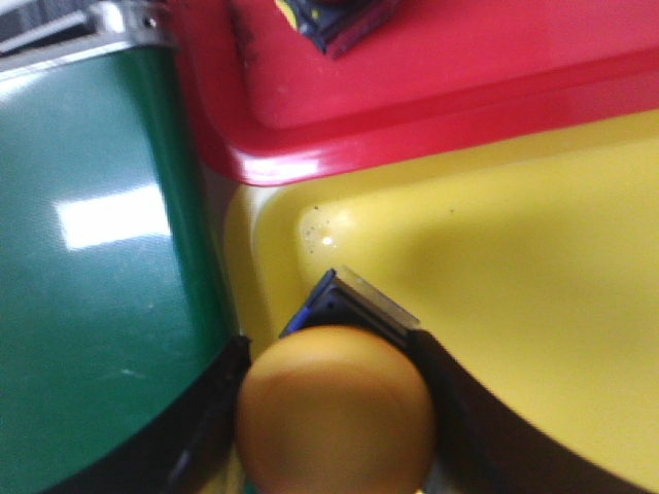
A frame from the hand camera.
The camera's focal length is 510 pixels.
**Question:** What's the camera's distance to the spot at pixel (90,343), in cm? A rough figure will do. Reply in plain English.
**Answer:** Roughly 17cm.

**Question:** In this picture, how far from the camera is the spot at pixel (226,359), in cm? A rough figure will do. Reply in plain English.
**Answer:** It's about 10cm away.

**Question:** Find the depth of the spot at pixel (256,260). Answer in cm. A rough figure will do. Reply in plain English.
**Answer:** 20cm, roughly.

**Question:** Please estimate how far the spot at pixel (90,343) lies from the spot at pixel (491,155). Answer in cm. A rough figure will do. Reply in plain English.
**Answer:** Roughly 16cm in a straight line.

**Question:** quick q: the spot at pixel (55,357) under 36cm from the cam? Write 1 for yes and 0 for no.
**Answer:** 1

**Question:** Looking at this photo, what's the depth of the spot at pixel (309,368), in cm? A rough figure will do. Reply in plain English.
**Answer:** It's about 9cm away.

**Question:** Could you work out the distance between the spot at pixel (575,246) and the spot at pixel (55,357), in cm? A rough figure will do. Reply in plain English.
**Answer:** Approximately 20cm.

